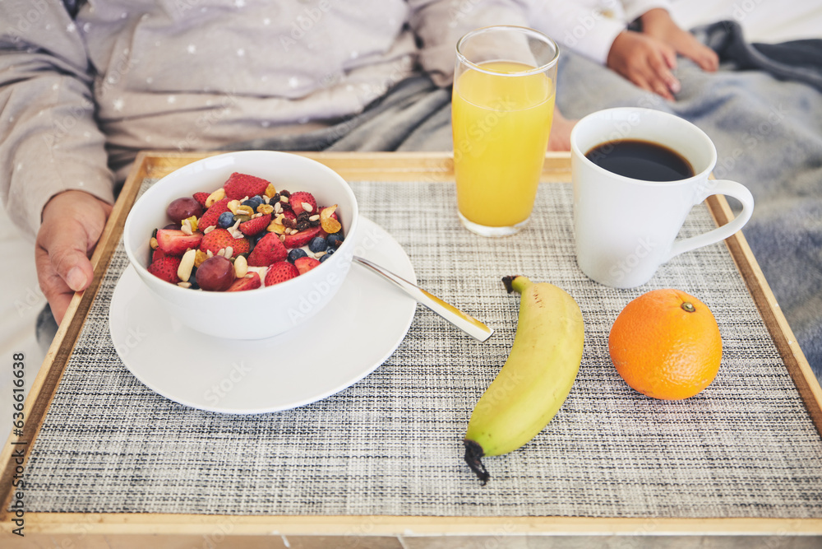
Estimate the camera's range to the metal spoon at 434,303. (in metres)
0.484
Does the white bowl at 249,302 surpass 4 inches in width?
Yes.
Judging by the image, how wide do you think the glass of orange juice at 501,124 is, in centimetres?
7.3
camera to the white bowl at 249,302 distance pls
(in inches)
16.3
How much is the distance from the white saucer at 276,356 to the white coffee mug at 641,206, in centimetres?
25.6
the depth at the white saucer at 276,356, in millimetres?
457
